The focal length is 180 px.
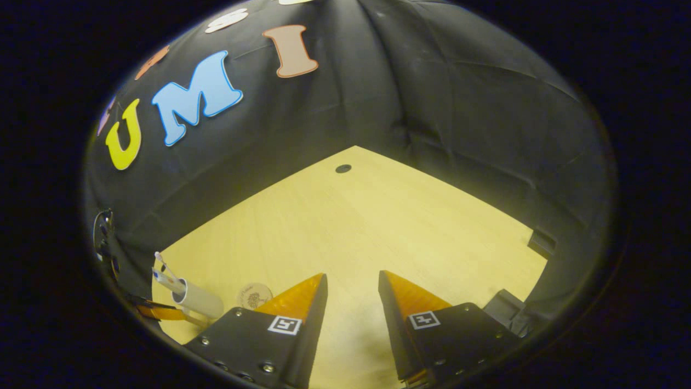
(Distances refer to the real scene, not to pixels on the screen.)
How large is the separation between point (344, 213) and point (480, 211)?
305 mm

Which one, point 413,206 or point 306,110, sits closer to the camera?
point 413,206

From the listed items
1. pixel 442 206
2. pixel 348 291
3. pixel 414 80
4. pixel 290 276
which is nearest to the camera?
pixel 348 291

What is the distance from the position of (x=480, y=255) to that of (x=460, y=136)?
16.35 inches

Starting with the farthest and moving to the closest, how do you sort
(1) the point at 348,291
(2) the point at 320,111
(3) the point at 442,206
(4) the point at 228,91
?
(2) the point at 320,111 > (4) the point at 228,91 > (3) the point at 442,206 > (1) the point at 348,291

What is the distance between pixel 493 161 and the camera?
1.212 feet

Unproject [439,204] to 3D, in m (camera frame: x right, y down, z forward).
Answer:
(0.200, 0.024, 0.336)

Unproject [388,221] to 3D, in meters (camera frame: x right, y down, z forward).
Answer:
(0.086, 0.062, 0.343)

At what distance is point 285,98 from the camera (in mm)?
508

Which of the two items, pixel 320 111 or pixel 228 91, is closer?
pixel 228 91

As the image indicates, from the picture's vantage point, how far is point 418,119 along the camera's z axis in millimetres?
573

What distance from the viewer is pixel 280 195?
559 mm

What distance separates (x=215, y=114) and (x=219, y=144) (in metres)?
0.12

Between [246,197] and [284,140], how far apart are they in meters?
0.29

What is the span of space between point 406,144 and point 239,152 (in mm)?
679

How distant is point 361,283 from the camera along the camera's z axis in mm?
249

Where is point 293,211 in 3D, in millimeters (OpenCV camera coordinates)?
(-141, 52, 461)

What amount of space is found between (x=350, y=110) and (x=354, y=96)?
0.07 meters

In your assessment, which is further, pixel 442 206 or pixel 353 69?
pixel 353 69

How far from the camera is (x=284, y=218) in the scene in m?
0.45

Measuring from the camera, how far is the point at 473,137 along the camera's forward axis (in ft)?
1.31

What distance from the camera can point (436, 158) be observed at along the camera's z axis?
583mm

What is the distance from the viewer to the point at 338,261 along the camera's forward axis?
29.6cm
